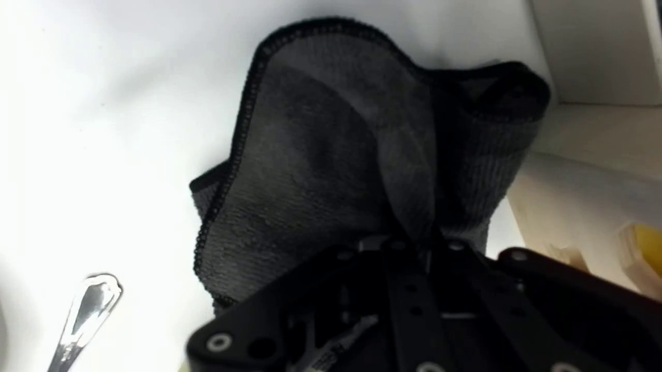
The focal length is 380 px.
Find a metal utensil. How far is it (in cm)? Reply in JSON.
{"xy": [85, 320], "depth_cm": 21.1}
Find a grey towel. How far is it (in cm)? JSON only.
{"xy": [310, 170], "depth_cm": 13.6}
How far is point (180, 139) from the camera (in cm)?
19.3
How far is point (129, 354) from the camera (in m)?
0.220
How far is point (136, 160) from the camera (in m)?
0.193
